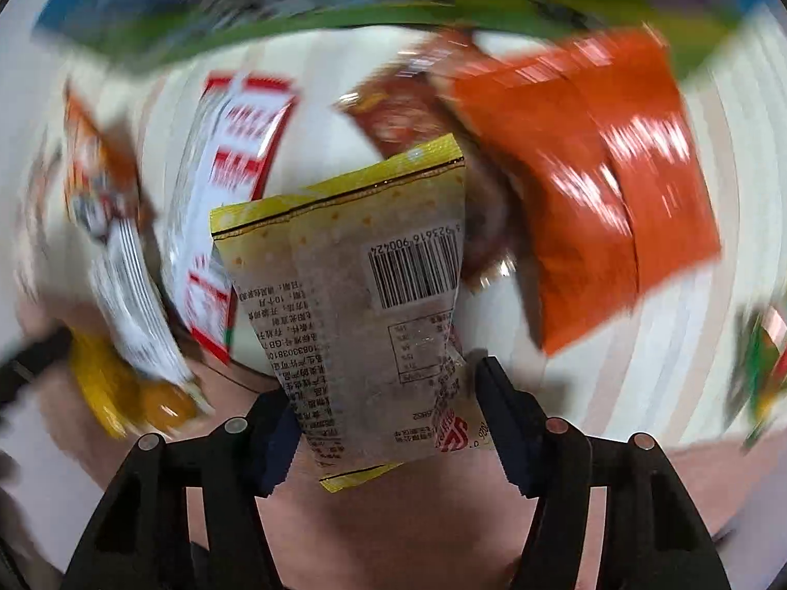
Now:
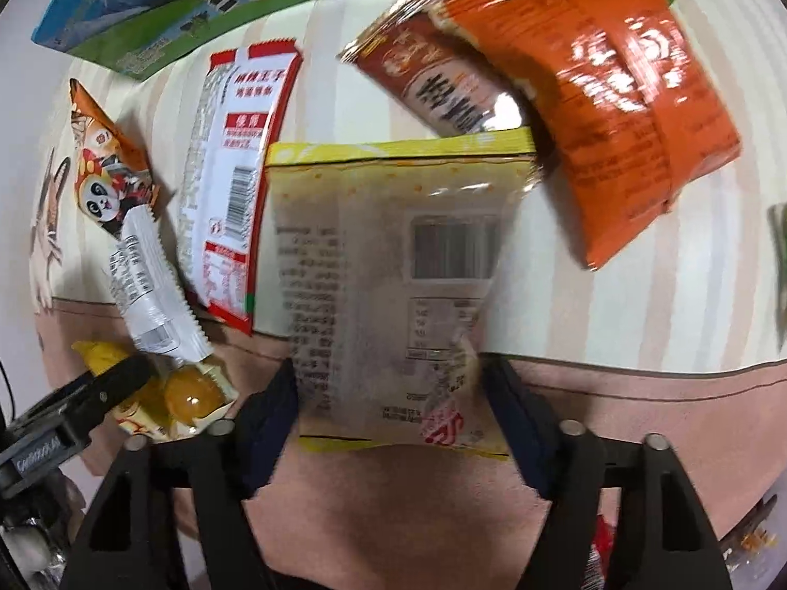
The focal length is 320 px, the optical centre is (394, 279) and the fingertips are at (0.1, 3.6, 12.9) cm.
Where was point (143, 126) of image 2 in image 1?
[135, 136]
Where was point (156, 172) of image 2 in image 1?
[145, 189]
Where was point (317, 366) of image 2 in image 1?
[319, 416]
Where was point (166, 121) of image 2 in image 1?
[157, 138]
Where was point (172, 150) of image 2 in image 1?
[162, 170]
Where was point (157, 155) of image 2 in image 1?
[147, 171]
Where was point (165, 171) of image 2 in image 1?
[153, 190]
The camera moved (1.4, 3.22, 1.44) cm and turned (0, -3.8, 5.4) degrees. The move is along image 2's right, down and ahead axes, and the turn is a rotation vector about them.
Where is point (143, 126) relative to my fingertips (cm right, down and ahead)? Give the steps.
Match in image 1: (135, 136)
Lens distortion: too large to triangulate
Depth ≈ 14.3 cm
Right of the camera ≈ -16.7 cm
Down from the camera ≈ -10.2 cm
Offset = (right, down, depth) − fingertips = (-16.7, -10.2, 14.3) − (0.1, 3.6, 12.9) = (-16.8, -13.8, 1.4) cm
If I closed now, would that point be between the fingertips? no
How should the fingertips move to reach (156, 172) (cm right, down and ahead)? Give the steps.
Match in image 1: (145, 189)
Lens distortion: too large to triangulate
Depth ≈ 14.3 cm
Right of the camera ≈ -14.2 cm
Down from the camera ≈ -6.4 cm
Offset = (right, down, depth) − fingertips = (-14.2, -6.4, 14.3) − (0.1, 3.6, 12.9) = (-14.3, -10.0, 1.4) cm
If I closed now, would that point be between the fingertips? no
